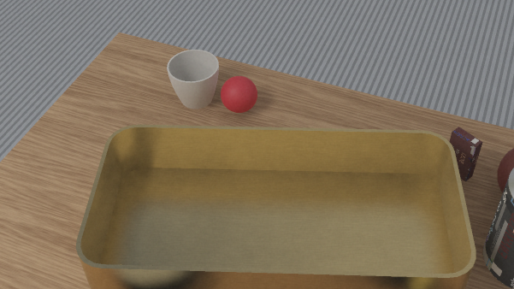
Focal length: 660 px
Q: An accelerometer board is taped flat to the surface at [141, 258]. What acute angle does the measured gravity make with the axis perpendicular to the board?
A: 0°
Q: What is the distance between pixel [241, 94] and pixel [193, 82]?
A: 55 millimeters
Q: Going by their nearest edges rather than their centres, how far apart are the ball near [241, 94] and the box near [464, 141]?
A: 220 millimeters
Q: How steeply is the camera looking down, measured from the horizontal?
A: 47°
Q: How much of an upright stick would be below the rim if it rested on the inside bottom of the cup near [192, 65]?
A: 46 millimeters
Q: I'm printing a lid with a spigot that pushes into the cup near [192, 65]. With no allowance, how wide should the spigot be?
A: 55 millimeters
